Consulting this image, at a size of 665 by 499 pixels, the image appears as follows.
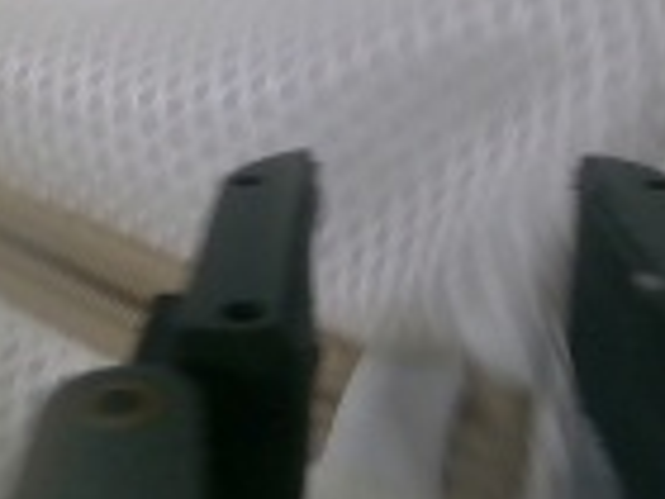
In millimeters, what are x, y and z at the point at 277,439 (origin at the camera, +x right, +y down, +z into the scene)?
(-4, 14, 78)

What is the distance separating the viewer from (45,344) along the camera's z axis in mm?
146

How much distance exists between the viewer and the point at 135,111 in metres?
0.147

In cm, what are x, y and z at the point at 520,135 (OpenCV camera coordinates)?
(2.5, -1.5, 13.4)

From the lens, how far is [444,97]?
0.462 ft

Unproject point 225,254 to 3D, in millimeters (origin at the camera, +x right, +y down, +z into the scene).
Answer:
(-9, 0, 85)

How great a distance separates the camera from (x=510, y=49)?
0.142 metres

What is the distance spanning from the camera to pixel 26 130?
15.7 cm

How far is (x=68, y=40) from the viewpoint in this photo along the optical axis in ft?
0.539

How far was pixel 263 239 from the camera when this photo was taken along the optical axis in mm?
86

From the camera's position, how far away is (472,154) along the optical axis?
0.442 feet

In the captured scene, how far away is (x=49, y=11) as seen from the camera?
0.173 m

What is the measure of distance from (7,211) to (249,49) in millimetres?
46
